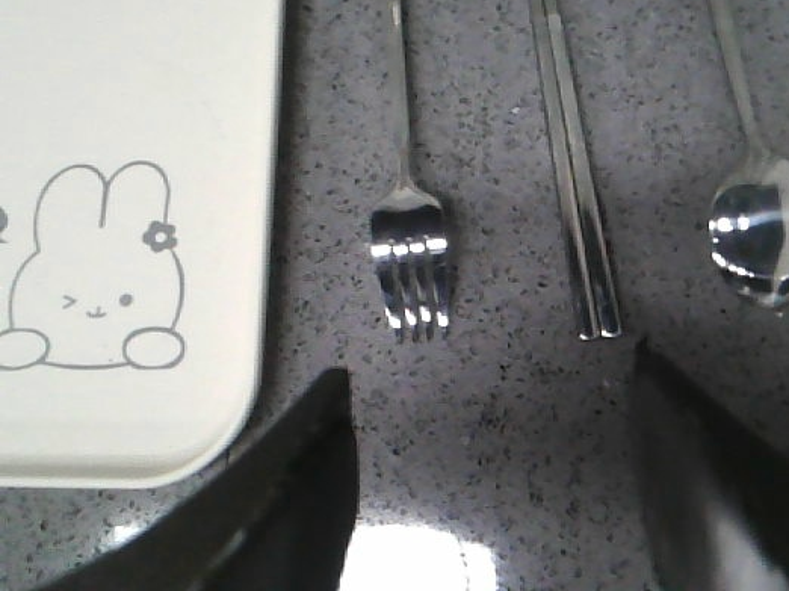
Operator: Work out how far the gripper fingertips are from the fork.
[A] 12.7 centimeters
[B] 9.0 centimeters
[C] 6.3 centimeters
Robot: [A] 12.7 centimeters
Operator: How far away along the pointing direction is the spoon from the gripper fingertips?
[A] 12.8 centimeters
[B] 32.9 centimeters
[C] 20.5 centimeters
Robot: [A] 12.8 centimeters
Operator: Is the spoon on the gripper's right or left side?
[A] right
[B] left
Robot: [A] right
